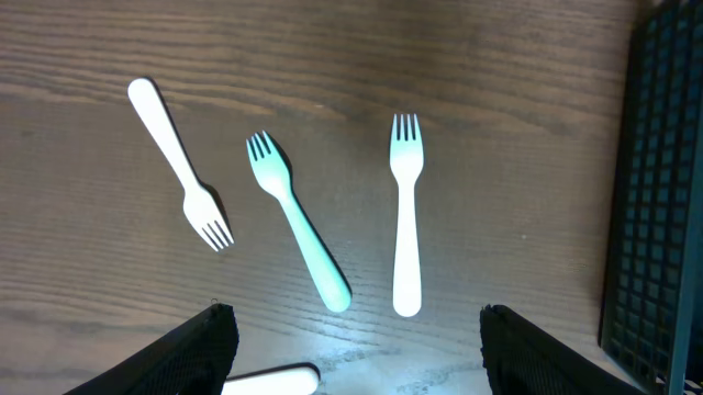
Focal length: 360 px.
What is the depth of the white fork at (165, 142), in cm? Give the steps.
Physical size: about 16.0 cm
Opposite edges: (133, 80), (221, 248)
Size in pixels = sqrt((221 - 133)^2 + (248 - 80)^2) = 190 px
Depth = focal length * physical size / size in pixels = 360 * 16.0 / 190 = 30.3 cm
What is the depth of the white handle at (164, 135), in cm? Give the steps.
Physical size: about 10.2 cm
Opposite edges: (135, 79), (191, 185)
Size in pixels = sqrt((191 - 135)^2 + (185 - 79)^2) = 120 px
Depth = focal length * physical size / size in pixels = 360 * 10.2 / 120 = 30.6 cm
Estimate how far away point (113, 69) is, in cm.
30.3
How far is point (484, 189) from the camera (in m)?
0.284
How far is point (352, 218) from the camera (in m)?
0.290
